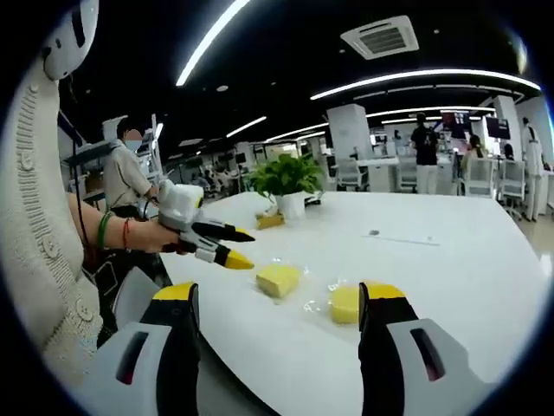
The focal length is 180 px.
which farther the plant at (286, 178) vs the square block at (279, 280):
The plant
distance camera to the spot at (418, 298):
260 mm
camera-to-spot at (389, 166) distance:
2731 mm
